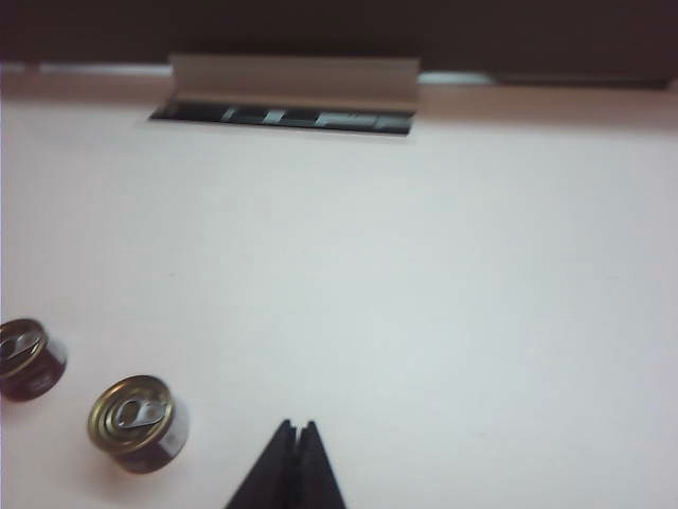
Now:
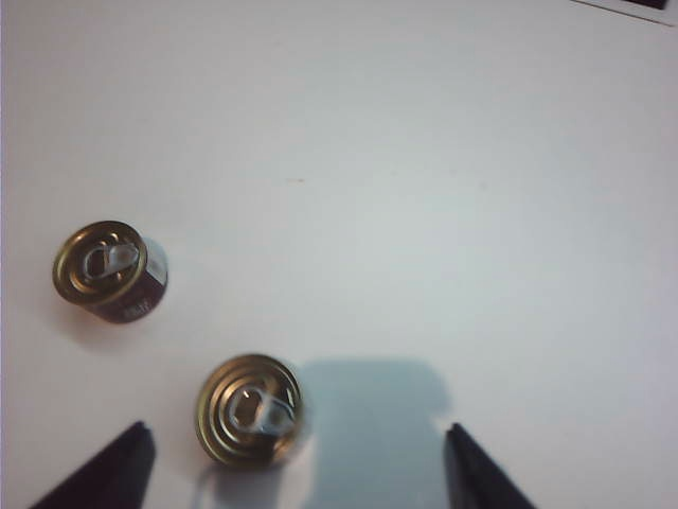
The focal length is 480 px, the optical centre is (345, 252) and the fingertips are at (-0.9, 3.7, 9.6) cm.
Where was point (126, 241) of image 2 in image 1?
[32, 330]
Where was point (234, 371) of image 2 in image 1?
[120, 391]
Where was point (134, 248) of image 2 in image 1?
[37, 333]
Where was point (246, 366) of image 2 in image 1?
[128, 386]
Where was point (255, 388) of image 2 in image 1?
[136, 399]
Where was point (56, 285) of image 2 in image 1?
out of view
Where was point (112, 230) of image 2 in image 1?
[22, 326]
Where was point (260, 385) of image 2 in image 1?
[139, 396]
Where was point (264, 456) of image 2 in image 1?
[140, 441]
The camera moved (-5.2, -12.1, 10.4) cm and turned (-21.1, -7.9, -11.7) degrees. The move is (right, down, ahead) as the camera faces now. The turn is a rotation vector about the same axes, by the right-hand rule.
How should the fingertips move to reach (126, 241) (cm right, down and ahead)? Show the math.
Same point in image 1: (32, 330)
Lens distortion: small
With the camera's turn undone = (32, 330) rotated by (21.1, 7.9, 11.7) degrees = (120, 96)
Shift in y = 96 - 241 = -145 px
Pixels from centre = 96 - 252 = -156 px
Depth = (focal length * move down - pixels from centre * move ahead) / shift = (480 * (-12.1) - (-156) * 10.4) / (-145) = (-5808 - (-1622.4)) / (-145) = -4185.6 / (-145) = 28.9 cm
Right of the camera = (x - centre x) * depth / focal length = (126 - 345) * 28.9 / 480 = -13.2 cm
Down from the camera = (y - centre y) * depth / focal length = (241 - 252) * 28.9 / 480 = -0.7 cm
From the fingertips = (right, down, depth) - fingertips = (-13.2, -0.7, 28.9) - (-0.9, 3.7, 9.6) = (-12.3, -4.4, 19.3) cm
Is that point where the fingertips would close? no
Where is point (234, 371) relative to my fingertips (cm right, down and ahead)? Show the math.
Same point in image 1: (120, 391)
Lens distortion: small
With the camera's turn undone = (120, 391) rotated by (21.1, 7.9, 11.7) degrees = (196, 171)
Shift in y = 171 - 371 = -200 px
Pixels from centre = 171 - 252 = -81 px
Depth = (focal length * move down - pixels from centre * move ahead) / shift = (480 * (-12.1) - (-81) * 10.4) / (-200) = (-5808 - (-842.4)) / (-200) = -4965.6 / (-200) = 24.8 cm
Right of the camera = (x - centre x) * depth / focal length = (234 - 345) * 24.8 / 480 = -5.7 cm
Down from the camera = (y - centre y) * depth / focal length = (371 - 252) * 24.8 / 480 = 6.1 cm
From the fingertips = (right, down, depth) - fingertips = (-5.7, 6.1, 24.8) - (-0.9, 3.7, 9.6) = (-4.8, 2.4, 15.2) cm
Is that point where the fingertips would close? no
